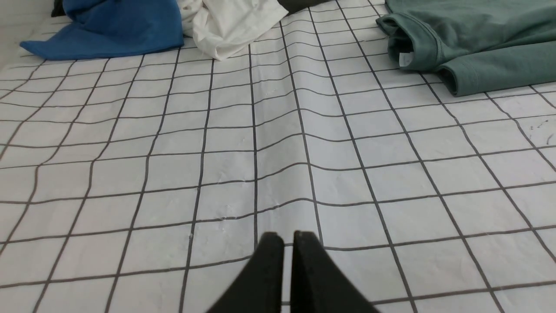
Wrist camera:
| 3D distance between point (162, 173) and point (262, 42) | 26.2 cm |
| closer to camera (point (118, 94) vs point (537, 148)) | point (537, 148) |
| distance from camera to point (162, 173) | 34.5 cm |
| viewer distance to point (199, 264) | 27.1 cm |
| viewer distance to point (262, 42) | 52.7 cm |
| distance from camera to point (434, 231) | 27.5 cm |
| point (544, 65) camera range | 38.4 cm |
